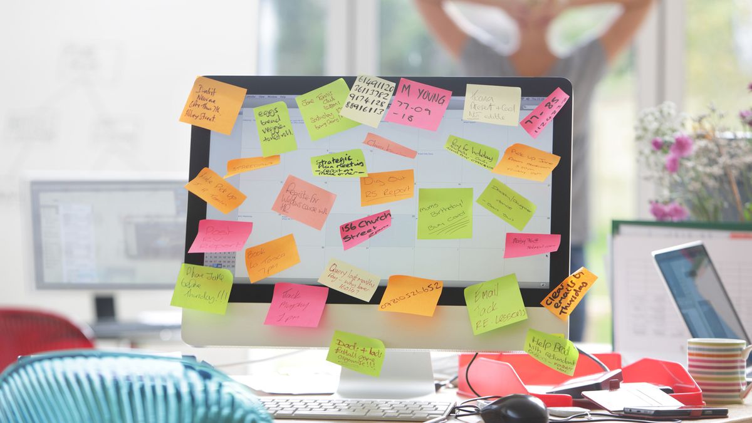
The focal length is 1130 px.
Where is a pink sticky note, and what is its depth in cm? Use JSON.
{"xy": [220, 236], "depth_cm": 154.2}
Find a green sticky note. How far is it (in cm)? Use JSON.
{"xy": [495, 304], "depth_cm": 151.1}
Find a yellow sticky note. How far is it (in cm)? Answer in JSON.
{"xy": [526, 163], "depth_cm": 153.4}
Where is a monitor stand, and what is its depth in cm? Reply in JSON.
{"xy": [391, 378], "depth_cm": 155.3}
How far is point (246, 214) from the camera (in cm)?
155.3
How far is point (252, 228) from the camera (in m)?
1.550
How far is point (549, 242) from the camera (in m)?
1.519
